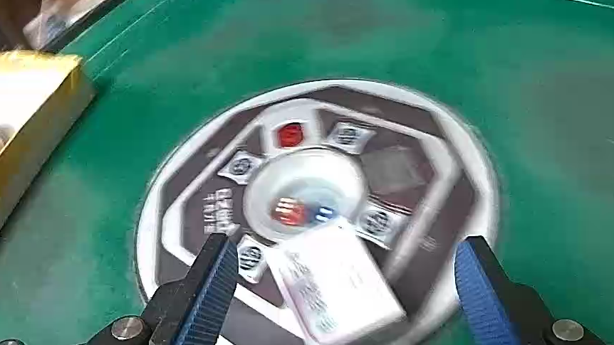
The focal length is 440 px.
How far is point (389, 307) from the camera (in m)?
0.145
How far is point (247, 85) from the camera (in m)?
0.311
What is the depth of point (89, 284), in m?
0.200
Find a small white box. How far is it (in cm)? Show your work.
Position in the image: (340, 296)
Edges: (288, 306), (375, 264)
Apparent span = √((375 − 288)² + (306 − 264)²) = 97 px
Real span ≈ 3.6 cm
Distance = focal length × real span ÷ apparent span = 440 × 3.6 ÷ 97 = 16.3 cm
